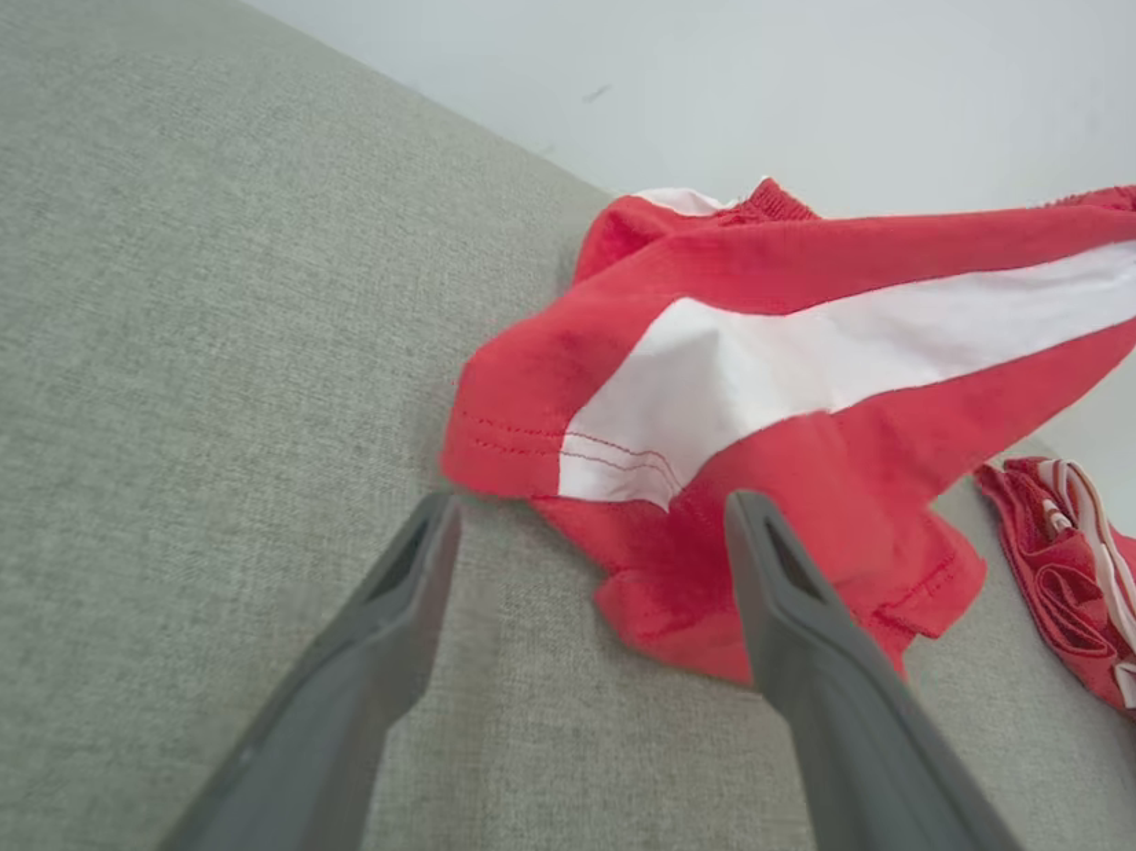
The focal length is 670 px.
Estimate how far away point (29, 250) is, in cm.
14.6
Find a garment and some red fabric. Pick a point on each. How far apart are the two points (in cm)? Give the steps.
Garment: pixel (869, 347), depth ≈ 21.1 cm
Red fabric: pixel (809, 253), depth ≈ 20.1 cm
Gap in the image plane ≈ 3.5 cm
Depth gap = 21.1 - 20.1 = 1.0 cm
Straight-line distance = √(gap in the image plane² + depth gap²) = √(3.5² + 1.0²) = 3.6 cm
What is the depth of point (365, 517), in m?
0.15
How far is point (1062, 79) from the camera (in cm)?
51.3
